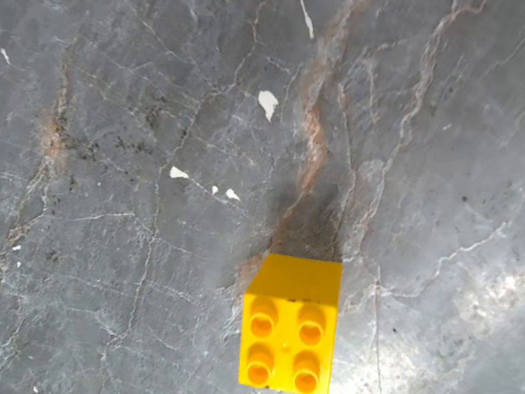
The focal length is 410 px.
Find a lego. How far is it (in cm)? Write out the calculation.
Location: (294, 290)
Opposite edges: (243, 320), (335, 330)
Apparent span = √((335 - 243)² + (330 - 320)²) = 93 px
True span ≈ 3.1 cm
Distance from the camera = focal length × true span / apparent span = 410 × 3.1 / 93 = 13.7 cm
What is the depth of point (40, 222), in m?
0.183
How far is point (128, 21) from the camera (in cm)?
16.4
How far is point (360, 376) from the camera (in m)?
0.179
